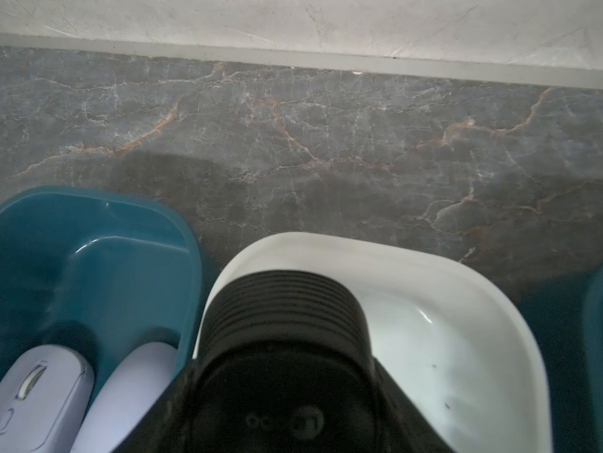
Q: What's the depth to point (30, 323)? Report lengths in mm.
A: I'd estimate 184 mm.
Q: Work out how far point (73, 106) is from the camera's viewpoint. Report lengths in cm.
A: Maybe 25.8 cm.
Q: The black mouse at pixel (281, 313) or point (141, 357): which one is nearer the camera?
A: That would be the black mouse at pixel (281, 313).
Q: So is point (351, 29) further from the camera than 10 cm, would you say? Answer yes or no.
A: Yes
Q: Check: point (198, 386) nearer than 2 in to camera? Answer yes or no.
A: No
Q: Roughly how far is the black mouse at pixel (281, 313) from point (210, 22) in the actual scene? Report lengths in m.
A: ~0.317 m
